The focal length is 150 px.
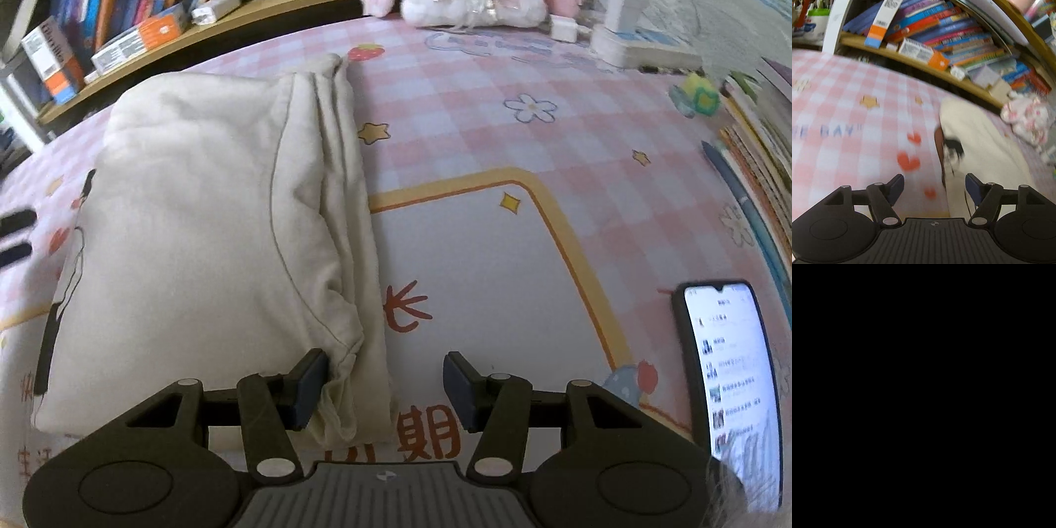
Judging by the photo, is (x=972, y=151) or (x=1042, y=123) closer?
(x=972, y=151)

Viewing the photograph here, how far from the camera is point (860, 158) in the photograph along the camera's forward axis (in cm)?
16.7

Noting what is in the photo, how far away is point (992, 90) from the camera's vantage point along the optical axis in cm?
48.3

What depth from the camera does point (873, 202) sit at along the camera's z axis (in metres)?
0.071

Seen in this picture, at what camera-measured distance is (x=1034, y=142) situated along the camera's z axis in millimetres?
457

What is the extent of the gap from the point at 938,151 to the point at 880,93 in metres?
0.149

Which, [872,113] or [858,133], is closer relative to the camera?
[858,133]

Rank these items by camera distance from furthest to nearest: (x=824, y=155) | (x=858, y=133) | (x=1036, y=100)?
(x=1036, y=100)
(x=858, y=133)
(x=824, y=155)

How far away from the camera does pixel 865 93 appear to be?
0.249 m

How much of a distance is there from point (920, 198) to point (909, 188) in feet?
0.060

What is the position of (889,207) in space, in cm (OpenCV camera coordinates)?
(-1.8, 3.8, 6.8)

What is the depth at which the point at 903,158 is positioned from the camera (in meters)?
0.196

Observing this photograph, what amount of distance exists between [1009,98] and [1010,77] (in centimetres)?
8.7

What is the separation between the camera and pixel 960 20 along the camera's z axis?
1.103 ft

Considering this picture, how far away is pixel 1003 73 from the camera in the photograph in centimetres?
46.5

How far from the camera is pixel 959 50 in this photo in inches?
16.16

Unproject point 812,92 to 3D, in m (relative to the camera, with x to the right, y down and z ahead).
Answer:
(-0.185, -0.066, 0.193)

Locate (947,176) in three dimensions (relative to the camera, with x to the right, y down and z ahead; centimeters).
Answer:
(3.1, 5.9, 19.3)

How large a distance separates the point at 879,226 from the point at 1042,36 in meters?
0.543

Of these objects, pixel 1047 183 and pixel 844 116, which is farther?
pixel 1047 183

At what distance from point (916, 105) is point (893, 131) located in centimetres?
9.4

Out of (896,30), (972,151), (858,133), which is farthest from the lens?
(896,30)

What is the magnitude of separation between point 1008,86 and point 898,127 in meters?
0.433
